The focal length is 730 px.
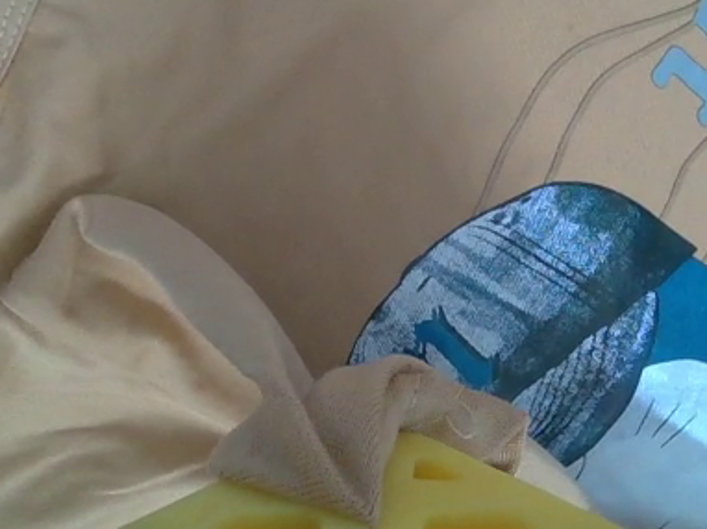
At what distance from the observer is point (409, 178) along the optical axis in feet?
0.671

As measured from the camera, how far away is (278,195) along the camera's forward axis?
0.198 m

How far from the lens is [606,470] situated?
24.6cm

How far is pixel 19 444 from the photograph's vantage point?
0.628 feet

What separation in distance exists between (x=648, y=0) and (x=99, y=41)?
154 millimetres

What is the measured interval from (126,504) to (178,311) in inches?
2.58

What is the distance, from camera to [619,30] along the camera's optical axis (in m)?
0.206

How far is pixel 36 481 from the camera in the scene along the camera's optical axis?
19.5cm

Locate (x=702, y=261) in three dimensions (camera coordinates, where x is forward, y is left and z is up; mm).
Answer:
(233, -113, 1)

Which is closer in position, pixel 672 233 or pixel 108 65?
pixel 108 65

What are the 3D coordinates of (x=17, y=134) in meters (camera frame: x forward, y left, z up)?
(0.180, 0.084, 0.033)

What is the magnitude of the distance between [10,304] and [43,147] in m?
0.040

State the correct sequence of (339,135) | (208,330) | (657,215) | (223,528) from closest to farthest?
(223,528), (208,330), (339,135), (657,215)

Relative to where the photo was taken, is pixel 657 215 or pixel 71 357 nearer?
pixel 71 357

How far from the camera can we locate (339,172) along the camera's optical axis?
0.200 meters

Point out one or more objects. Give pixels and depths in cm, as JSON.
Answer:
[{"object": "orange-tan t-shirt", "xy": [297, 93], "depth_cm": 19.1}]

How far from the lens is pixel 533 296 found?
0.732ft
